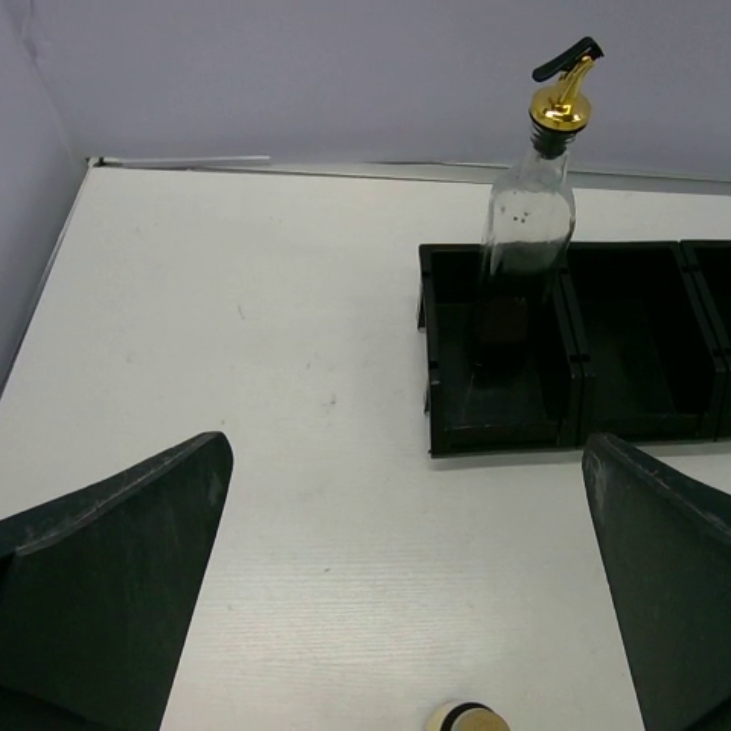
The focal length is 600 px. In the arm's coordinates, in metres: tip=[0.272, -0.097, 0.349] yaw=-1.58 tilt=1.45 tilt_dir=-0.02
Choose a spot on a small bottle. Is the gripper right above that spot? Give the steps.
Small bottle: pixel (529, 232)
Where the gripper would land: (386, 645)
Error right in the image ≈ 0.084 m
Error up in the image ≈ 0.232 m
Image right, in the arm's axes = (cos(yaw), sin(yaw)) = (cos(-1.58), sin(-1.58)) = (-0.009, -1.000)
Image up, in the arm's axes = (-sin(yaw), cos(yaw)) = (1.000, -0.009)
Move = error right × image right + error up × image up = 0.084 × (-0.009, -1.000) + 0.232 × (1.000, -0.009) = (0.231, -0.086) m
Target = tip + move = (0.272, -0.097) + (0.231, -0.086) = (0.503, -0.183) m
Distance to move = √(0.231² + (-0.086)²) = 0.246 m
Lined up (within 0.02 m)? 0.246 ≥ 0.02, so no
